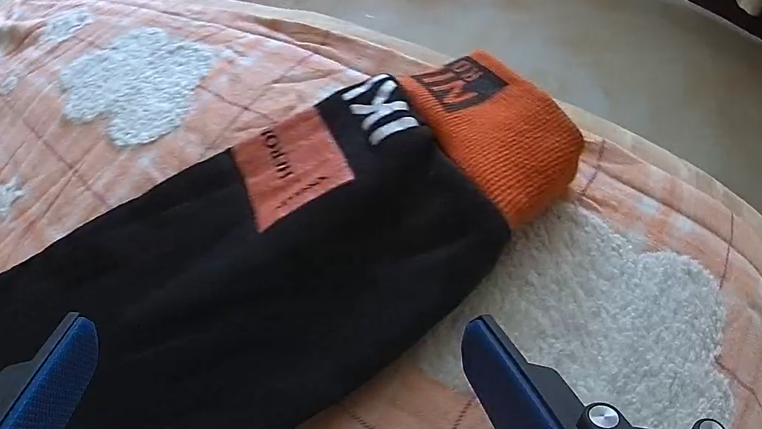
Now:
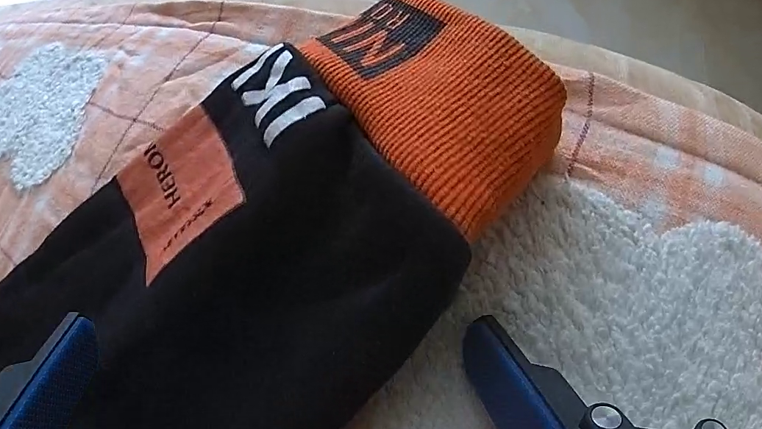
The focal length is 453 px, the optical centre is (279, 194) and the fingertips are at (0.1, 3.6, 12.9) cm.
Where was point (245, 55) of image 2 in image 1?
[345, 77]
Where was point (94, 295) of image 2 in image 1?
[200, 238]
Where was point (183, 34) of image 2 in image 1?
[290, 49]
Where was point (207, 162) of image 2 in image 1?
[318, 149]
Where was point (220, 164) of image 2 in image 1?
[331, 152]
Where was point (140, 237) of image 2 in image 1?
[251, 197]
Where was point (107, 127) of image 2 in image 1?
[218, 109]
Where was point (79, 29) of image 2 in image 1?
[181, 22]
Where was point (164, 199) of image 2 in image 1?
[276, 171]
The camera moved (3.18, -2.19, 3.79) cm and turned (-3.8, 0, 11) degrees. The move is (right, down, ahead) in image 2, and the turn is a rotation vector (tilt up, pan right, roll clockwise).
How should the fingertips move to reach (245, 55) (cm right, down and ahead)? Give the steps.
In image 1: (345, 77)
Lens distortion: small
Corrected for the turn = (345, 77) rotated by (3.8, 0, -11) degrees = (319, 34)
Disparity in x = 319 − 245 = 74 px
Pixels from centre = 319 − 279 = 40 px
Depth = (focal length × move right − pixels from centre × move ahead) / disparity = (453 × 3.18 − 40 × 3.79) / 74 = (1440.54 − 151.6) / 74 = 1288.94 / 74 = 17.4 cm
Right of the camera ≈ -1.4 cm
Down from the camera ≈ -5.5 cm
Offset = (right, down, depth) − fingertips = (-1.4, -5.5, 17.4) − (0.1, 3.6, 12.9) = (-1.5, -9.1, 4.5) cm
Between the fingers? no
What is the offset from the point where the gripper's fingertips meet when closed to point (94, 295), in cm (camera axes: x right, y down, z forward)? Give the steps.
In image 1: (200, 238)
Lens distortion: too large to triangulate
Estimated depth ≈ 13.8 cm
Right of the camera ≈ -6.1 cm
Down from the camera ≈ 3.3 cm
Offset = (right, down, depth) − fingertips = (-6.1, 3.3, 13.8) − (0.1, 3.6, 12.9) = (-6.2, -0.3, 0.9) cm
Between the fingers? no
